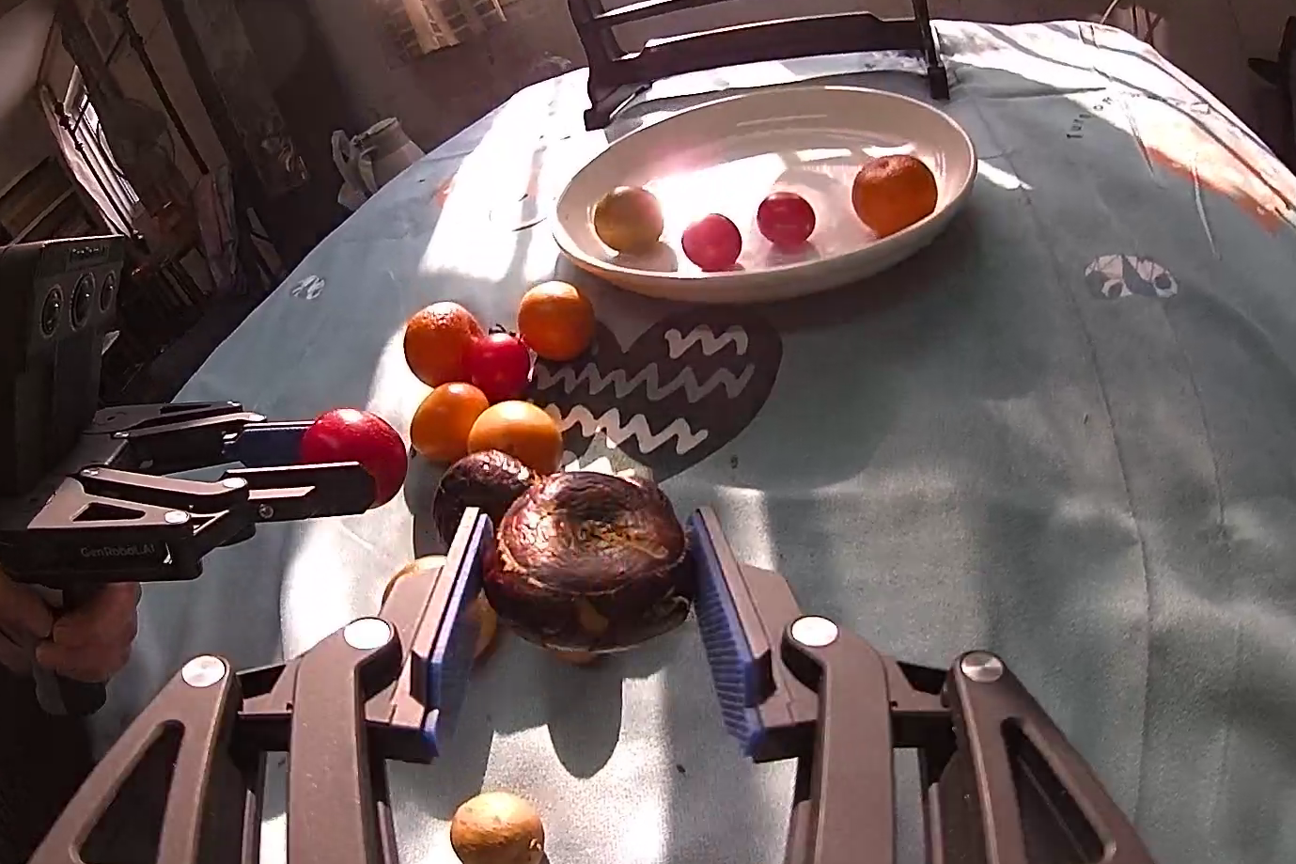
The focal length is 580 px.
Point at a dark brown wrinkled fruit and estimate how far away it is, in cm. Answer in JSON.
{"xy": [588, 563], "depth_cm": 10.0}
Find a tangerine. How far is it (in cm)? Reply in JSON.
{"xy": [556, 318], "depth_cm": 27.8}
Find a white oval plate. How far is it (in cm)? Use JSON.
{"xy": [719, 156], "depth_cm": 39.5}
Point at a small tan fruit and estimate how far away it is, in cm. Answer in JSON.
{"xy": [494, 831], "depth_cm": 11.6}
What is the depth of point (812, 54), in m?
0.476
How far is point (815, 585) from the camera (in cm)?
16.3
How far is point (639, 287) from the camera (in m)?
0.273
